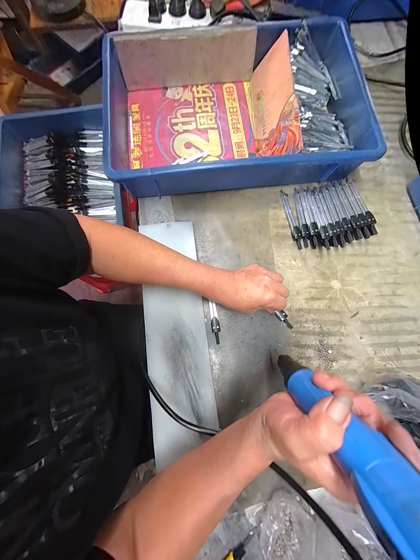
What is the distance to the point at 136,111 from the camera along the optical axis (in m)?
0.380

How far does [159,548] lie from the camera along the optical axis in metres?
0.171

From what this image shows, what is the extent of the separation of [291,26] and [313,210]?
1.021 feet

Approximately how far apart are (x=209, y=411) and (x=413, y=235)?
455 mm

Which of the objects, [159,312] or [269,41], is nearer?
[159,312]

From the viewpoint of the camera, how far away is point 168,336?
300mm

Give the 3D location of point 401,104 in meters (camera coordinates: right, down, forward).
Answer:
(0.381, -0.349, 0.385)

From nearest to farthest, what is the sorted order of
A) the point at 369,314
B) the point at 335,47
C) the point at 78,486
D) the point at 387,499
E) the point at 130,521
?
1. the point at 387,499
2. the point at 78,486
3. the point at 130,521
4. the point at 369,314
5. the point at 335,47

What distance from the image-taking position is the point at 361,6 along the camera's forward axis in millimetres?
403

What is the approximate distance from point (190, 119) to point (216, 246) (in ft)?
0.871

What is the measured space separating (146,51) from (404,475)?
59.7 cm

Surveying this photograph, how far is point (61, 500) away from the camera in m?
0.155

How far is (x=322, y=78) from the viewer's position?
1.204 feet

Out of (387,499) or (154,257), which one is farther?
(154,257)

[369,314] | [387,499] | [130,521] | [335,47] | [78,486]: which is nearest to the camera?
[387,499]

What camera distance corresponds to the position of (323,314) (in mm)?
320

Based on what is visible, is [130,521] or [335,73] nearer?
[130,521]

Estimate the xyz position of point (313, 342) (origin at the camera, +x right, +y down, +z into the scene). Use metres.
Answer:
(0.165, 0.100, 0.309)

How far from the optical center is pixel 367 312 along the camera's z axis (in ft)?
1.051

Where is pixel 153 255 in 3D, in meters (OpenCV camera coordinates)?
(-0.076, -0.033, 0.260)

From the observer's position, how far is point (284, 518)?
25.9cm

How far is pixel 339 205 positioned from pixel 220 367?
33.6 cm

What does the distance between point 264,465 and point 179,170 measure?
1.174 ft
